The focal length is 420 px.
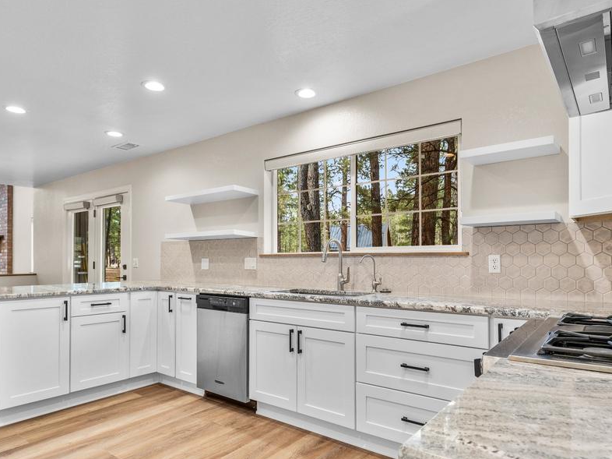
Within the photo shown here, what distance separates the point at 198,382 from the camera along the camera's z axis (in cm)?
347

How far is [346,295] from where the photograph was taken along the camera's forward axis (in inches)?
121

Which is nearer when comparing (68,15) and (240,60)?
(68,15)

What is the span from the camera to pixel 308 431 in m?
2.79

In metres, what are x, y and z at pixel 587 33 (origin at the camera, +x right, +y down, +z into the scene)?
(0.72, -0.50, 1.11)

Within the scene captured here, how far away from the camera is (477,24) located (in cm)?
243

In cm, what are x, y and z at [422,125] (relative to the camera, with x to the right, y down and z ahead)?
(82, -72, 303)

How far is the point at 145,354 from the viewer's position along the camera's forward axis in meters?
3.79

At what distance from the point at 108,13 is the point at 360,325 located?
2220mm

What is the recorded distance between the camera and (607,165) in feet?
6.51

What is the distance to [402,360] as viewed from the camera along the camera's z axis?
235cm

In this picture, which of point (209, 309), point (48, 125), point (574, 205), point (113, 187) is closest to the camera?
point (574, 205)

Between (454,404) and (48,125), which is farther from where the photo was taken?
(48,125)

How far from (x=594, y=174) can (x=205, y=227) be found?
11.4ft

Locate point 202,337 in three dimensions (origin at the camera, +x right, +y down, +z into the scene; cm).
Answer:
(-85, 90, 346)

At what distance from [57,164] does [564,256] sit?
584 centimetres

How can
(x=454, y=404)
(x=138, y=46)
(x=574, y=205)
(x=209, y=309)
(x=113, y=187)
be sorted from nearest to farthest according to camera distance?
(x=454, y=404)
(x=574, y=205)
(x=138, y=46)
(x=209, y=309)
(x=113, y=187)

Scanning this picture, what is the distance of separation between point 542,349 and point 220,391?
278cm

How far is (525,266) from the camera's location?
2.52 meters

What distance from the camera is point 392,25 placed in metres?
2.44

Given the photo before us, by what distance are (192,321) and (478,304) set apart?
2365mm

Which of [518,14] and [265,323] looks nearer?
[518,14]

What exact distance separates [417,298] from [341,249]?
2.82ft
